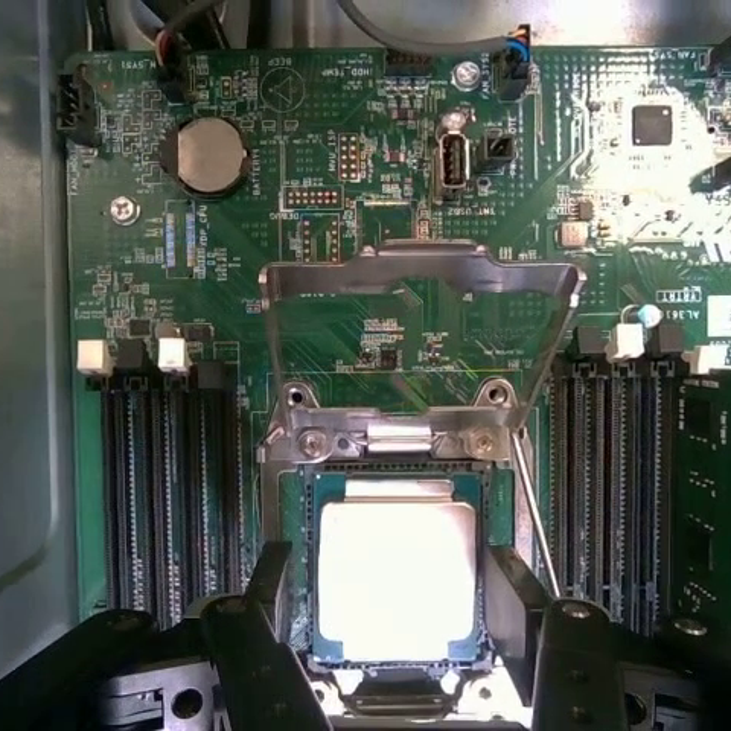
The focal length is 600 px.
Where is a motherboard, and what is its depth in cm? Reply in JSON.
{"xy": [261, 197], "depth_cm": 16.6}
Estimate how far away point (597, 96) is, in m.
0.165
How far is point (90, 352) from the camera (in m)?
0.149
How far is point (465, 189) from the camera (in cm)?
16.6
